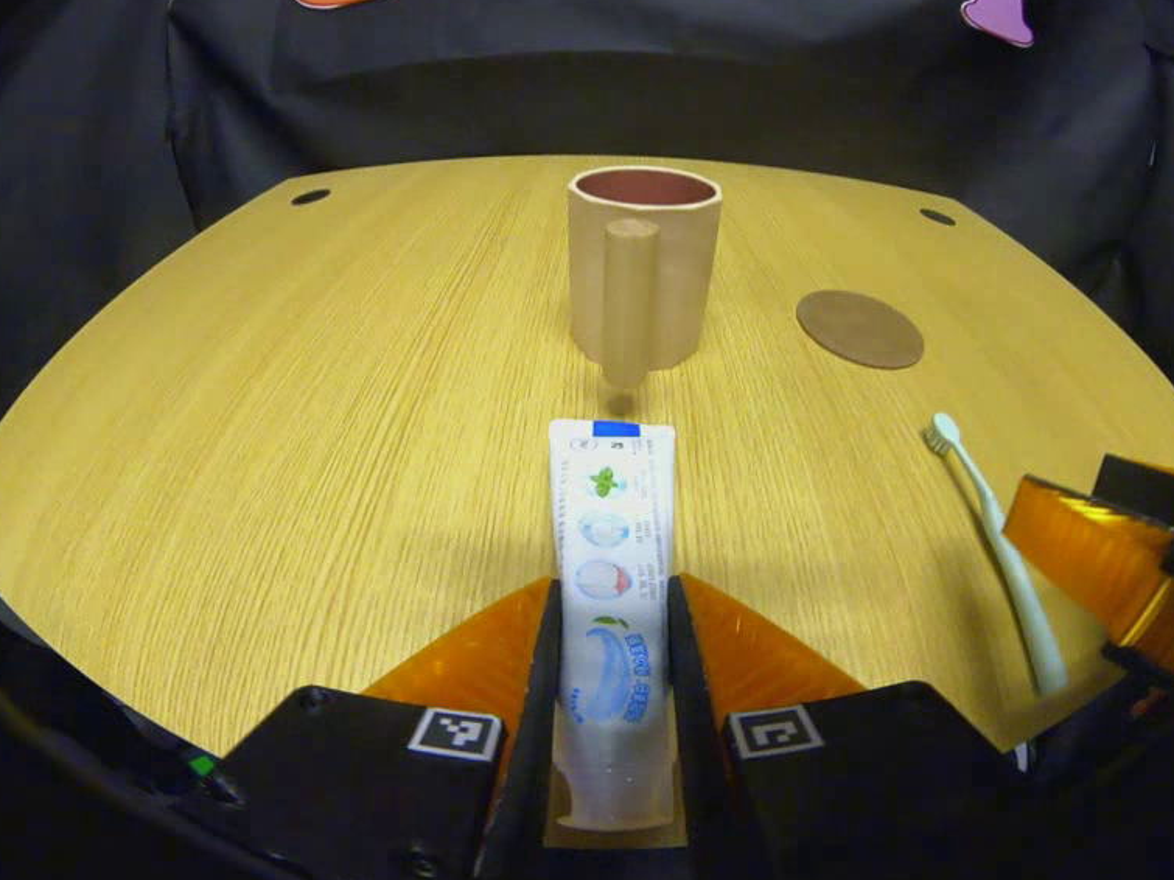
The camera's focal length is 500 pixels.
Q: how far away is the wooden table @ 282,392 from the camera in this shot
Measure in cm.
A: Looks like 22.6 centimeters.
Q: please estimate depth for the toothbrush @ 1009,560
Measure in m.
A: It's about 0.151 meters away.
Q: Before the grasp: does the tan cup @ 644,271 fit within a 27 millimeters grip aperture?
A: No
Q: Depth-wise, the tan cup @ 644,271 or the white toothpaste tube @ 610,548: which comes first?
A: The white toothpaste tube is closer.
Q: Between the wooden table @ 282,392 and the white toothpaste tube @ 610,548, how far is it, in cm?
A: Roughly 20.6 centimeters in a straight line.
